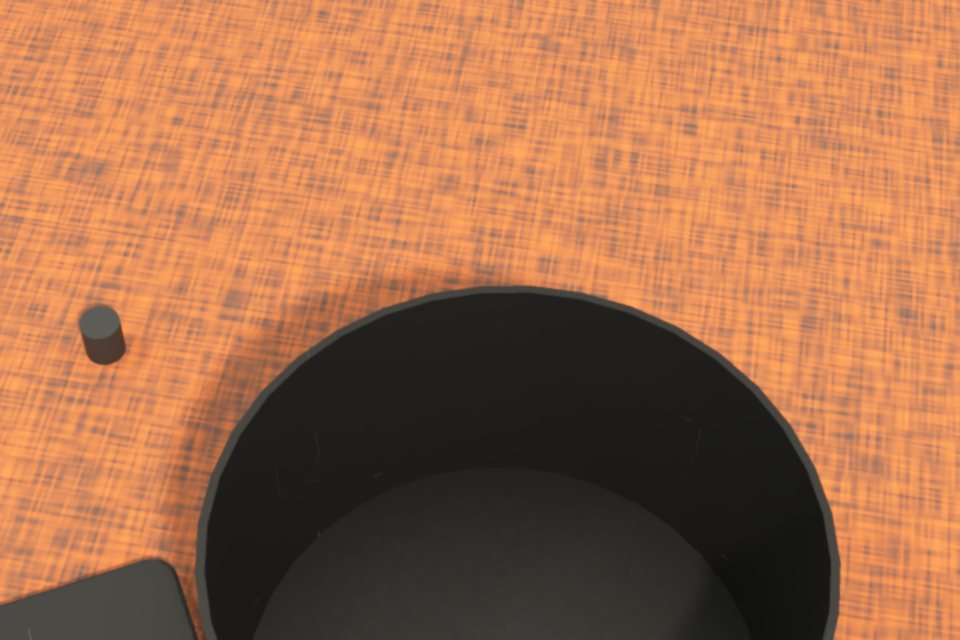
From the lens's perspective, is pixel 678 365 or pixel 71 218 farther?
pixel 71 218

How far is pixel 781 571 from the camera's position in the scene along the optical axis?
0.622 meters

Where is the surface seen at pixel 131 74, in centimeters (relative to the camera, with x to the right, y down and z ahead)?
(-15.9, -11.2, 82.9)

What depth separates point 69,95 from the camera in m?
0.820

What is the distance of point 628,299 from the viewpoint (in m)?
0.762

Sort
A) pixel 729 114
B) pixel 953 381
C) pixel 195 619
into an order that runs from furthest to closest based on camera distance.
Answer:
pixel 729 114
pixel 953 381
pixel 195 619

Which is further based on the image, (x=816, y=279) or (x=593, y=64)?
(x=593, y=64)

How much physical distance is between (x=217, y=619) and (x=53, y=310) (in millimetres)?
216

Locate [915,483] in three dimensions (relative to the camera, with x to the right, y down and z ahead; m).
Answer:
(0.171, 0.064, 0.714)

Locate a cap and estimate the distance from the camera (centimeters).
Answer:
(102, 335), 72.1 centimeters

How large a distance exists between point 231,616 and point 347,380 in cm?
9.0

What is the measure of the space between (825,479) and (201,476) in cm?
24.5

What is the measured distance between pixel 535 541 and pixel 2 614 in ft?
0.651

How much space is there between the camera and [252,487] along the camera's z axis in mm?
612

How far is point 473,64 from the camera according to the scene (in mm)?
838

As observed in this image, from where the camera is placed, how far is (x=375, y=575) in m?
0.679

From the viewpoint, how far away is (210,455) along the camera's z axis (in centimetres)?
71.2

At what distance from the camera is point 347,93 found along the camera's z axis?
0.826m
